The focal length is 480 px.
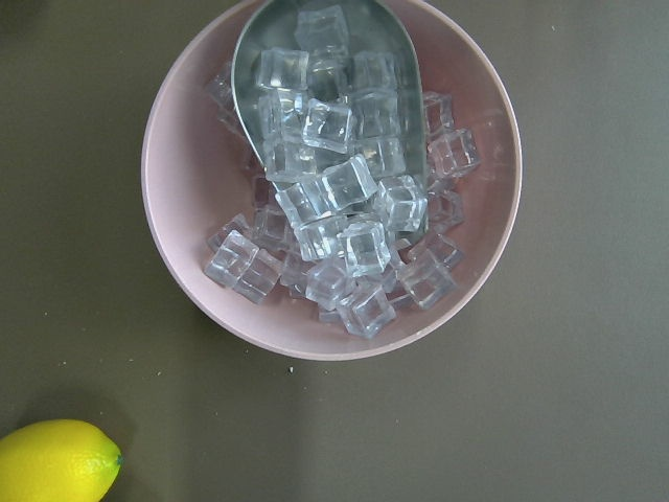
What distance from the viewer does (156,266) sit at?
14.11 inches

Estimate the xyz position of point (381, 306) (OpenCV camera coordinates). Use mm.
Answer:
(26, 33, 274)

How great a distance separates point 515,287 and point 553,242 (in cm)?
4.1

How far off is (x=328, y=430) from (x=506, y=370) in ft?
0.440

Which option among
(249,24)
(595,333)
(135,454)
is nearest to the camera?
(249,24)

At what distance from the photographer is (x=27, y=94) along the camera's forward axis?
36.3cm

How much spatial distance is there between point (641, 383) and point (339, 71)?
0.964 feet

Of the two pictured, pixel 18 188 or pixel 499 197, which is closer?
pixel 499 197

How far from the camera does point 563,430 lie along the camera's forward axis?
0.340m

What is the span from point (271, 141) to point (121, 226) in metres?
0.161

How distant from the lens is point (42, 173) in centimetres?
36.3

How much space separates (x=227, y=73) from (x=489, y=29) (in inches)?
7.43

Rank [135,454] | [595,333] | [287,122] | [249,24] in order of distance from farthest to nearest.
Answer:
[135,454]
[595,333]
[287,122]
[249,24]

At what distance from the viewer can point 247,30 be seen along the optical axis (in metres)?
0.243

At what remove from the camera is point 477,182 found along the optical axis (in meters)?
0.292

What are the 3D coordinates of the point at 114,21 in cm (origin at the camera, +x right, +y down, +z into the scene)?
(-16.5, -17.0, 35.9)

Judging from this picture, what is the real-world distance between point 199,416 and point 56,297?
5.50 inches

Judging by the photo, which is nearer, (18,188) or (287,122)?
(287,122)

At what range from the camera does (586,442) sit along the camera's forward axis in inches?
13.35

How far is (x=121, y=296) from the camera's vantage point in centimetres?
36.0

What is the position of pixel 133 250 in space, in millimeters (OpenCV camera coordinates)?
(-151, 1, 359)

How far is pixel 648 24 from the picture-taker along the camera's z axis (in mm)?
334

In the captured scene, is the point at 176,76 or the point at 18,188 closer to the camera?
the point at 176,76
